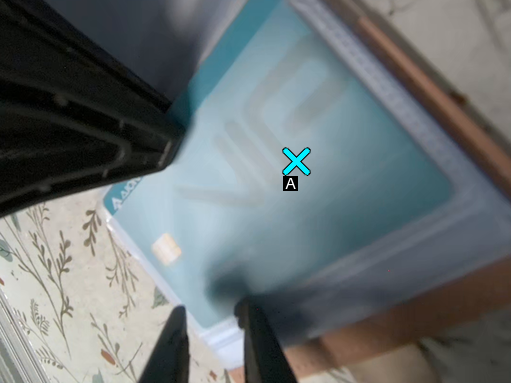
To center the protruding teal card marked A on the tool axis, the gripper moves 1.7 cm right and 5.2 cm up.
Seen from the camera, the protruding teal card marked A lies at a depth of 7.4 cm.
